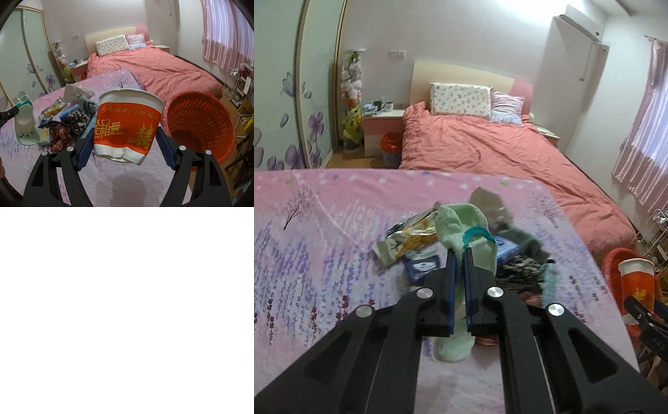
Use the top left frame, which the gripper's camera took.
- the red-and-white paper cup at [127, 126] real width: 2.6 inches
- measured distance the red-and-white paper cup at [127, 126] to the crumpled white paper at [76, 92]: 11.2 inches
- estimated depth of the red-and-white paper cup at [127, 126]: 3.6 inches
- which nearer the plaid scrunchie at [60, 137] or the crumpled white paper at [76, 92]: The plaid scrunchie
